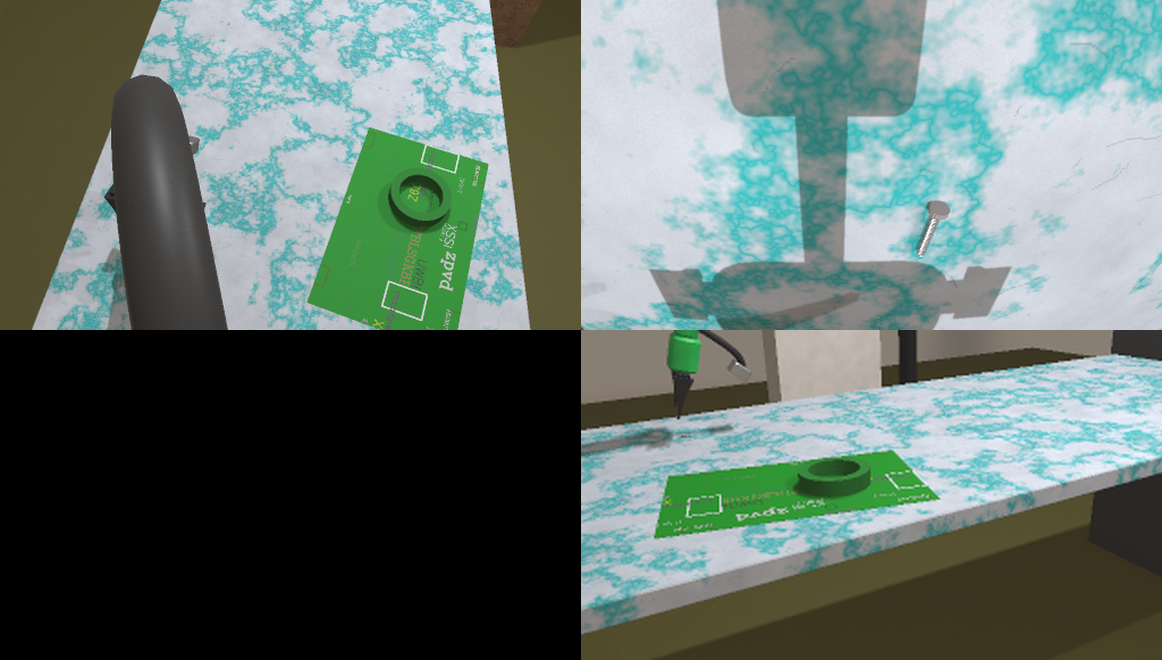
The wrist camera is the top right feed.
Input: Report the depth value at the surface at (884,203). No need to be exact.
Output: Depth: 14 cm.
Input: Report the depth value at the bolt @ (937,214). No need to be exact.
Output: Depth: 14 cm.
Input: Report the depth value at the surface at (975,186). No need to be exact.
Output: Depth: 14 cm.
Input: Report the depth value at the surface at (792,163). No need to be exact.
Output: Depth: 13 cm.
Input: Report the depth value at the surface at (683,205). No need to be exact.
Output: Depth: 14 cm.
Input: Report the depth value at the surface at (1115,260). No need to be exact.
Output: Depth: 18 cm.
